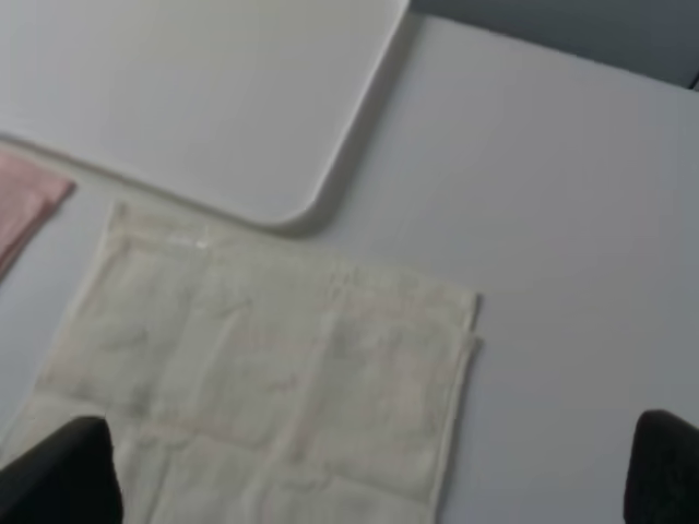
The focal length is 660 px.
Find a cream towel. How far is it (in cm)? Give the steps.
Position in the image: (273, 383)
Endpoints: (53, 348), (452, 437)
Span in the image = √((452 - 53)² + (437 - 348)²) = 409 px
Actual span ≈ 24.9 cm
Distance = focal length × actual span / span in the image = 660 × 24.9 / 409 = 40.2 cm
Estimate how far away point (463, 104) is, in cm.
49.7
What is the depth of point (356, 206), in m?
0.460
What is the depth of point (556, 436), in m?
0.409
